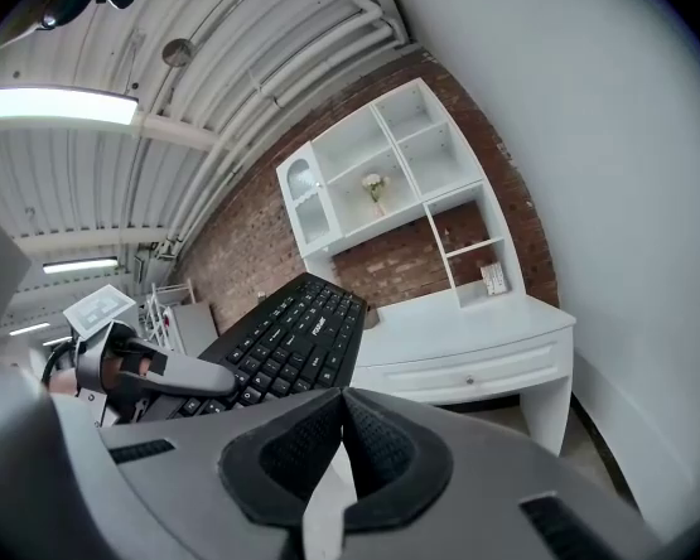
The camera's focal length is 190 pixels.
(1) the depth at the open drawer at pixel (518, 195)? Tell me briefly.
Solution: No open drawer in view, so I can't say.
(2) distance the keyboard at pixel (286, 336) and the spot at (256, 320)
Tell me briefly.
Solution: Going straight from the keyboard at pixel (286, 336) to the spot at (256, 320) covers 4.3 centimetres.
